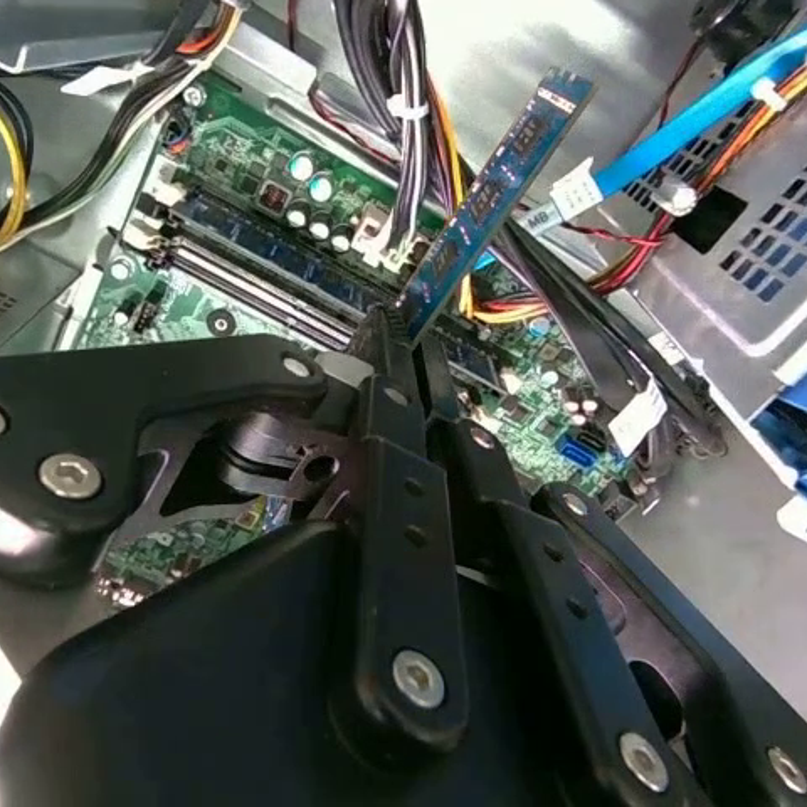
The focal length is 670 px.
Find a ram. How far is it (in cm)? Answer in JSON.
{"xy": [500, 177], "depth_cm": 14.7}
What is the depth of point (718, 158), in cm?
17.4
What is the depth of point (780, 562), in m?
0.223
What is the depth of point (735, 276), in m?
0.154
